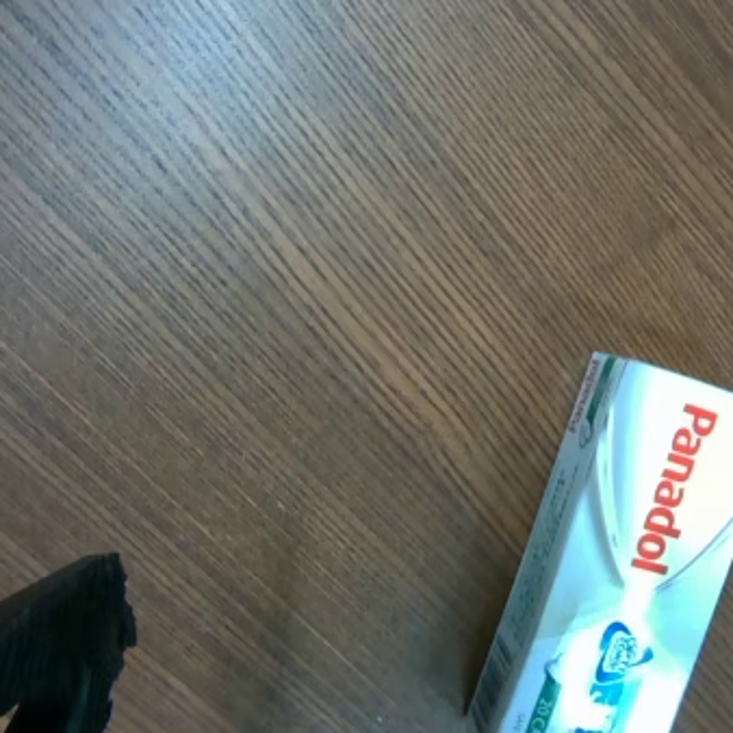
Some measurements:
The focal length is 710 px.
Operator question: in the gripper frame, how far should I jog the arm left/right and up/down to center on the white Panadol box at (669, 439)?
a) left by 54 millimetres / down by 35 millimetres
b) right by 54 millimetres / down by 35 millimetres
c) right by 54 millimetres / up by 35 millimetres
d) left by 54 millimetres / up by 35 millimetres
b) right by 54 millimetres / down by 35 millimetres
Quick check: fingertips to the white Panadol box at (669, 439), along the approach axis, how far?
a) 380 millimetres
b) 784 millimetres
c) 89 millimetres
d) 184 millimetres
c) 89 millimetres
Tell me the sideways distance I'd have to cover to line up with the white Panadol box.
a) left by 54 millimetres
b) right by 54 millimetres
b) right by 54 millimetres
